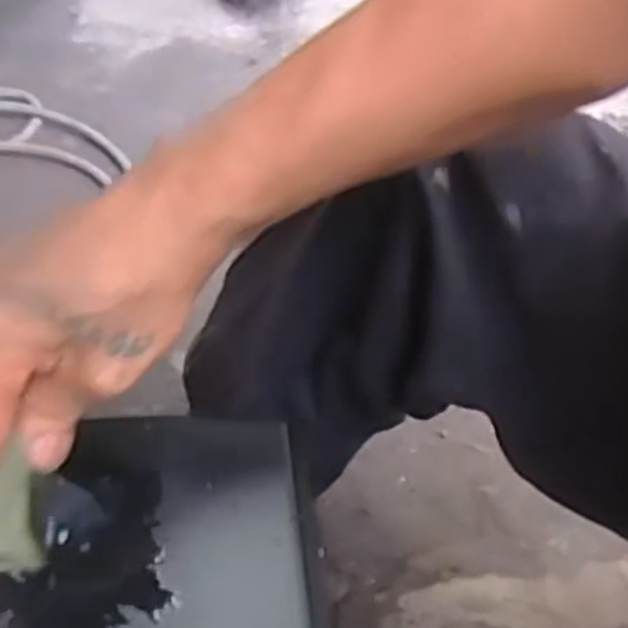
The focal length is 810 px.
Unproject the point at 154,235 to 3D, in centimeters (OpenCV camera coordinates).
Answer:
(-5.9, -2.9, 32.4)

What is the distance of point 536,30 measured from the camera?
12.25 inches

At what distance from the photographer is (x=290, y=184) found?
0.329m

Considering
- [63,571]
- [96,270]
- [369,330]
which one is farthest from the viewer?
[369,330]

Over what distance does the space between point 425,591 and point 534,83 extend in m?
0.482

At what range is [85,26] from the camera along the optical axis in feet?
4.621

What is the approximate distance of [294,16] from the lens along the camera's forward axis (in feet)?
4.521

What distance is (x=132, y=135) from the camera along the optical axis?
47.34 inches

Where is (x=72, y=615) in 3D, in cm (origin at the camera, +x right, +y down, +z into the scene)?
(-9.7, 12.3, 33.8)

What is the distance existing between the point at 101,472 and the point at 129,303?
10.1 cm

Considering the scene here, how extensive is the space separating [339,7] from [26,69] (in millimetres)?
497

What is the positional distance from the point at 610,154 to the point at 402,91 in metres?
0.147

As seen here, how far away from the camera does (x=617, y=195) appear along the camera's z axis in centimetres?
39.9

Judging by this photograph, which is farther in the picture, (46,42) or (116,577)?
(46,42)

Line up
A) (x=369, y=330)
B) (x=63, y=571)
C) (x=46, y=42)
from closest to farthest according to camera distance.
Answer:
(x=63, y=571) → (x=369, y=330) → (x=46, y=42)

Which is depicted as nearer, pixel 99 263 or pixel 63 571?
pixel 99 263

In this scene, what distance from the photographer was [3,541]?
339 mm

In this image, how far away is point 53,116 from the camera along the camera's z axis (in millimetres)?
1179

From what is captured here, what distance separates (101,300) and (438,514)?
52.0 centimetres

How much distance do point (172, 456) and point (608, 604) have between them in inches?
18.94

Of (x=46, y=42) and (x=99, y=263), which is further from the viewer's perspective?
(x=46, y=42)

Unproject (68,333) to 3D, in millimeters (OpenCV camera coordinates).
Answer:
(-89, 8, 316)

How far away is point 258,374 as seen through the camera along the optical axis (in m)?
0.543
